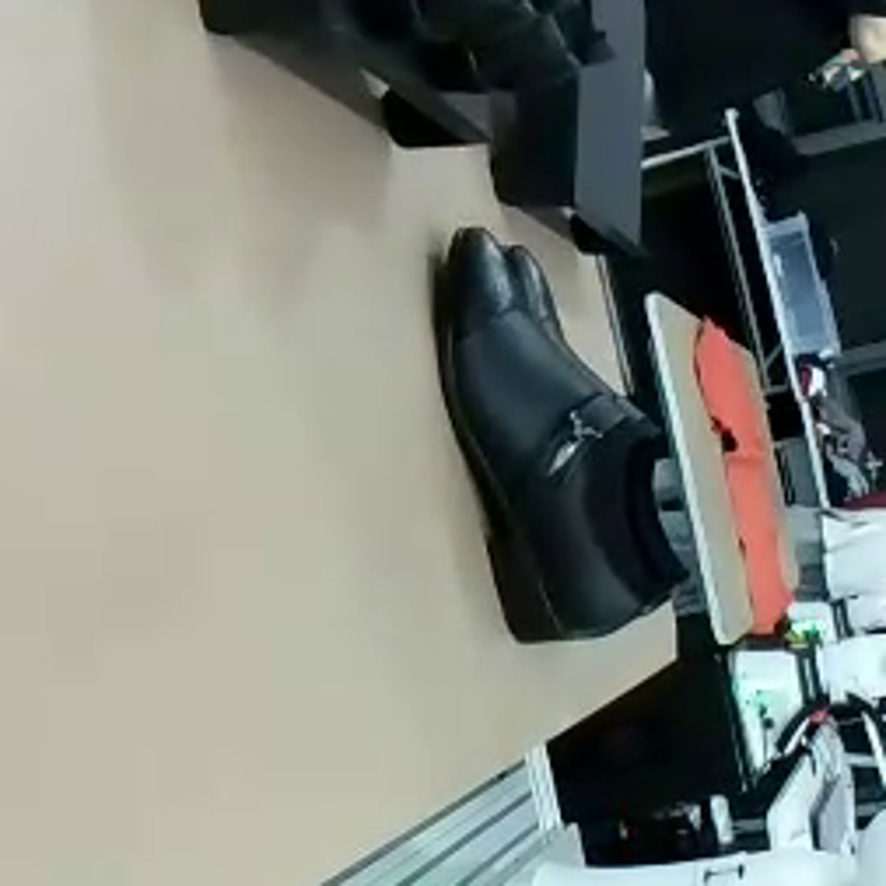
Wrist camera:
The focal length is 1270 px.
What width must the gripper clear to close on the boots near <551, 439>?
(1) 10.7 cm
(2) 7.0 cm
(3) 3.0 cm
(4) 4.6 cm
1
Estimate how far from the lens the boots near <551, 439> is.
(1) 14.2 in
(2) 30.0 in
2
